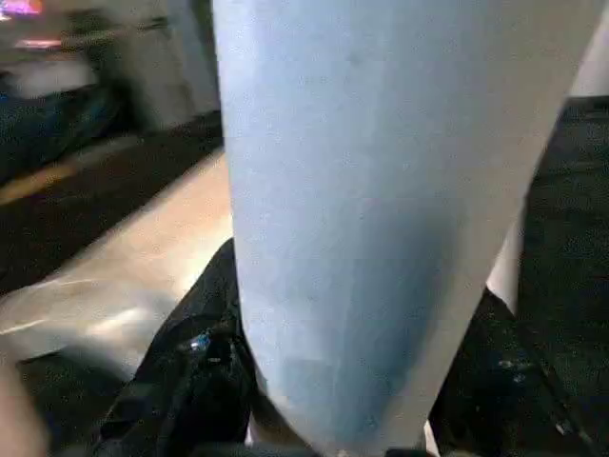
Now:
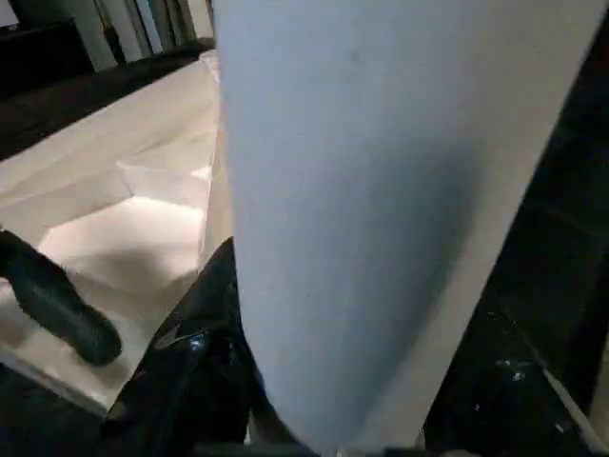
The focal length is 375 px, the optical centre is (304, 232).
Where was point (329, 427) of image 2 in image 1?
moved
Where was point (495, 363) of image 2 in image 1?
on the gripper
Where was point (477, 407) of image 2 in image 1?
on the gripper
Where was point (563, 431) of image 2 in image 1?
on the gripper
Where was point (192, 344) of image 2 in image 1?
on the gripper
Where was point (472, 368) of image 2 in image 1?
on the gripper
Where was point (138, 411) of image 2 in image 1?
on the gripper
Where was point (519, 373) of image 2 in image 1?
on the gripper
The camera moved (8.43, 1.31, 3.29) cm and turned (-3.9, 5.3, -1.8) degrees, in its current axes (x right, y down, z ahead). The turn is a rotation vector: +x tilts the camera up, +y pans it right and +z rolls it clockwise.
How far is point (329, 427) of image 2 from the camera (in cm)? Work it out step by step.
In image 1: it moved, so can't triangulate
Depth by eye ≈ 7.2 cm
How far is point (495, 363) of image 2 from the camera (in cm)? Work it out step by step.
In image 1: it moves with the camera, so can't triangulate
Depth by eye ≈ 6.6 cm
